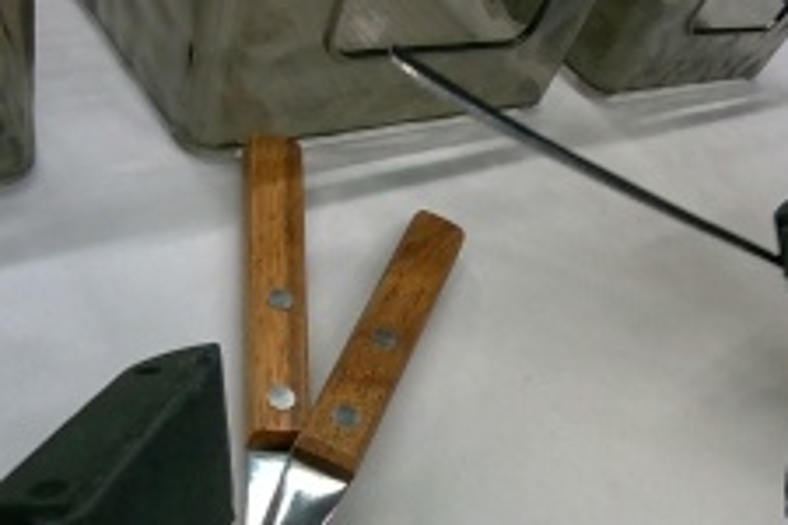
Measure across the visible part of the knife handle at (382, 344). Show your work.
Actual size ≈ 1.3 cm
Edge pixels: (355, 331), (408, 358)
Size in pixels = √((408 − 355)² + (358 − 331)²) = 59 px
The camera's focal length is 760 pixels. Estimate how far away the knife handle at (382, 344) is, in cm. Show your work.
Distance from the camera = focal length × actual size ÷ size in pixels = 760 × 1.3 ÷ 59 = 16.7 cm
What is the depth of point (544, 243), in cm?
24.4
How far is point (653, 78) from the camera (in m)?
0.333
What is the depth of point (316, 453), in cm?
14.4
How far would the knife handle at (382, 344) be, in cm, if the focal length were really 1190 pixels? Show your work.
Distance from the camera = focal length × actual size ÷ size in pixels = 1190 × 1.3 ÷ 59 = 26.2 cm
